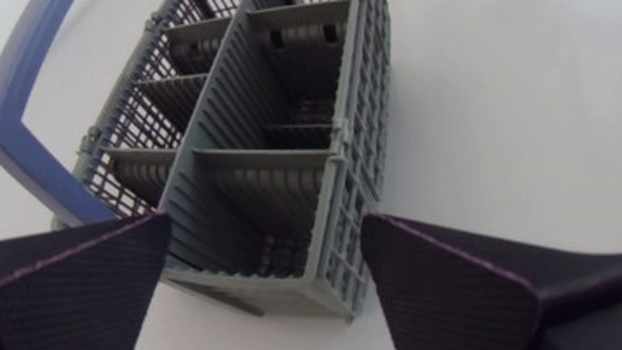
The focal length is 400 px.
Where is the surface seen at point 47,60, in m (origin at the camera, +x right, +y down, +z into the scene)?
(-0.447, -0.186, 0.545)

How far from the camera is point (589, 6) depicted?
0.278 meters

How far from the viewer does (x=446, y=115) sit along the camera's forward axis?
0.279 metres

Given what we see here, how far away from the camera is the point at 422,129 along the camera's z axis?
0.280 meters

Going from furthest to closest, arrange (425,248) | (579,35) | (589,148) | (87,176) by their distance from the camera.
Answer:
(579,35)
(589,148)
(87,176)
(425,248)

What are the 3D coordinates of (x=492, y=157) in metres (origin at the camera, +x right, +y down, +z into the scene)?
(0.125, -0.009, 0.253)

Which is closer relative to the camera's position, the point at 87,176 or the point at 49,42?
the point at 49,42

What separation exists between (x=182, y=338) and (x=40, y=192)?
183 mm

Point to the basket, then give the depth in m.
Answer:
(263, 133), 0.251 m

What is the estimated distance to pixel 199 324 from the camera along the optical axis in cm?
25.8

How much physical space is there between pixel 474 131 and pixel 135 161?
0.741ft

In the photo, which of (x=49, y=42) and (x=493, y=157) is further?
(x=493, y=157)

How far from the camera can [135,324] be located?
0.086 metres

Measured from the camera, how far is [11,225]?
1.217ft

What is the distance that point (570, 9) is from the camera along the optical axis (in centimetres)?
28.4

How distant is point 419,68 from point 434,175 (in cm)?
9.7

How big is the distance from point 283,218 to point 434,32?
8.48 inches

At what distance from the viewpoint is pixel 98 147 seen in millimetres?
214
